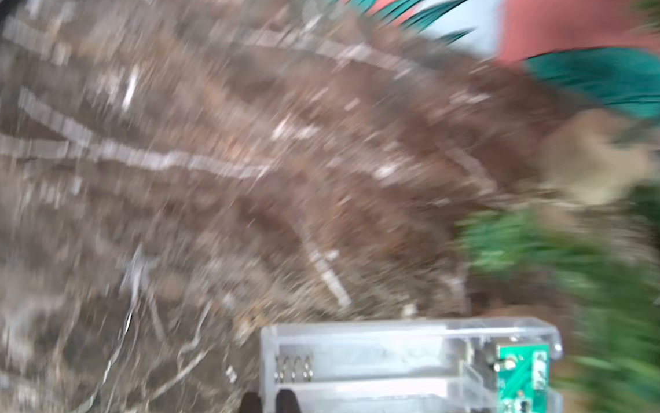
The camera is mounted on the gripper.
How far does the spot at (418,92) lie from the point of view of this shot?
0.491 metres

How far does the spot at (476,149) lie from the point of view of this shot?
0.480 metres

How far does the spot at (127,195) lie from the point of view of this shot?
0.300 metres

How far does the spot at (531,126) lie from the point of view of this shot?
0.537 metres

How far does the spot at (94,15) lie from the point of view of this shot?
0.366 metres

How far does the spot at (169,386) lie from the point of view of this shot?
0.256 metres

